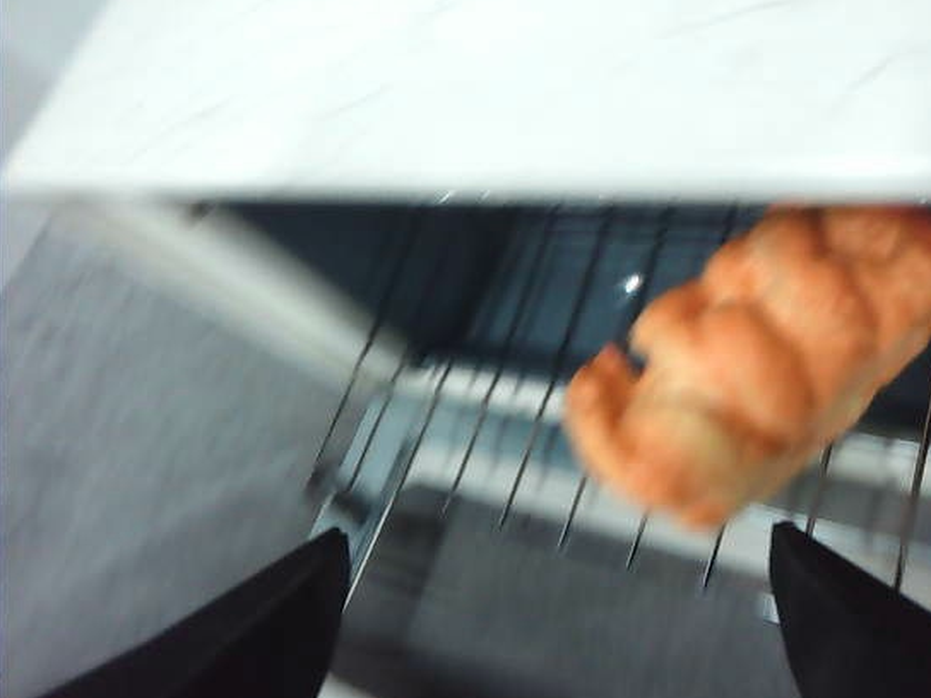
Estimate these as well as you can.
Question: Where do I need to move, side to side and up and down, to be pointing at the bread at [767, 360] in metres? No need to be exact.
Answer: Right 0.05 m / up 0.01 m.

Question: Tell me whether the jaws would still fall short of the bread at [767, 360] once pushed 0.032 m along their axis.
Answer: Yep.

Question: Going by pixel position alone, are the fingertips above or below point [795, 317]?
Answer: Below.

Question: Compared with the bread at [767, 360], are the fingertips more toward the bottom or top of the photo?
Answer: Bottom.

